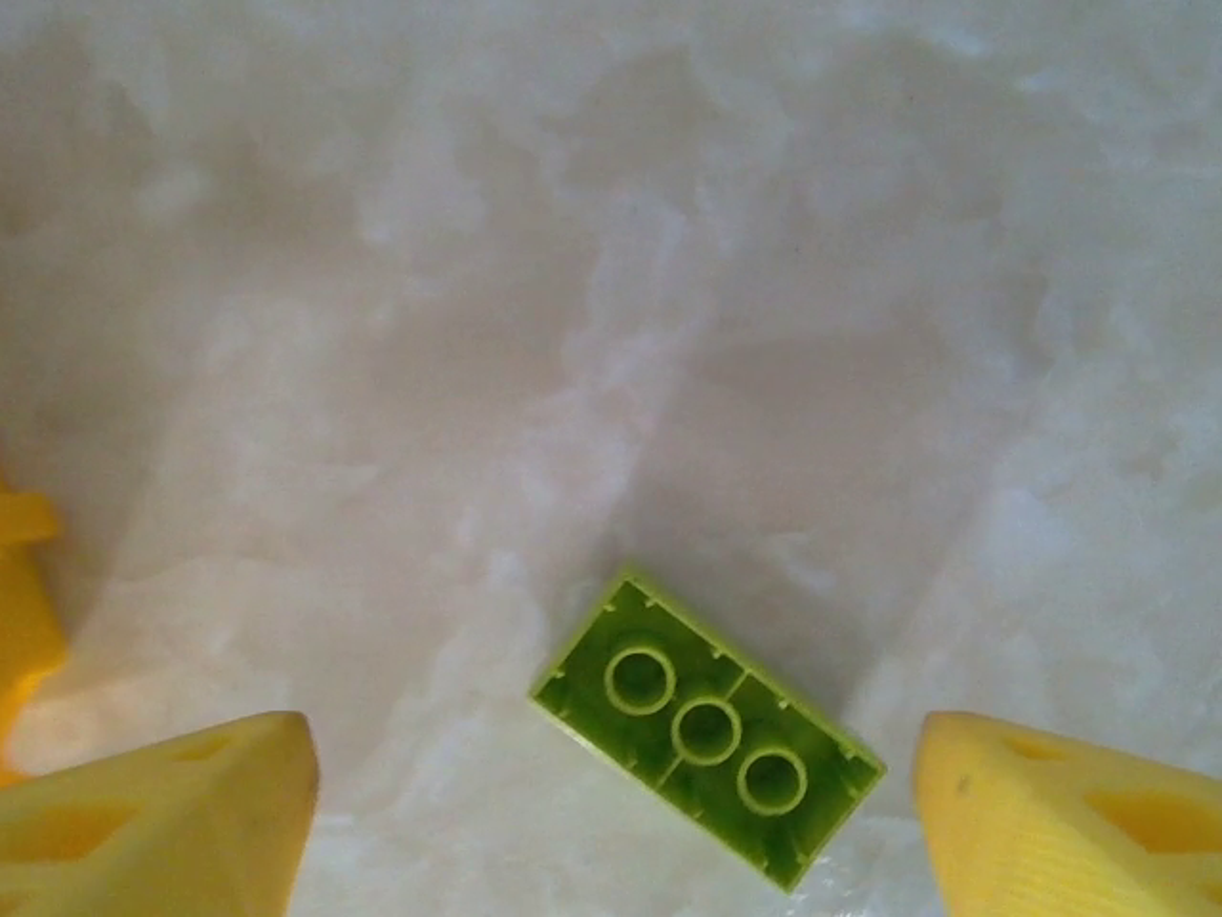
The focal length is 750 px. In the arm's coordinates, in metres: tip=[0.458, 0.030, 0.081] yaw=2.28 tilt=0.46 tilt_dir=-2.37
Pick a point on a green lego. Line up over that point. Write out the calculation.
Green lego: pixel (707, 730)
Going straight down, the gripper lands at: (622, 651)
Gap right in the image: about 0.017 m
Gap up in the image: about -0.017 m
Image right, in the arm's axes = (cos(yaw), sin(yaw)) = (cos(2.28), sin(2.28)) = (-0.651, 0.759)
Image up, in the arm's axes = (-sin(yaw), cos(yaw)) = (-0.759, -0.651)
Move = gap right * image right + gap up * image up = 0.017 * (-0.651, 0.759) + (-0.017) * (-0.759, -0.651) = (0.002, 0.024) m
New position = tip + move = (0.458, 0.030) + (0.002, 0.024) = (0.460, 0.054) m
Length of the move = sqrt(0.002^2 + 0.024^2) = 0.024 m
Lined up before the move (within 0.02 m)? 0.024 >= 0.02, so no
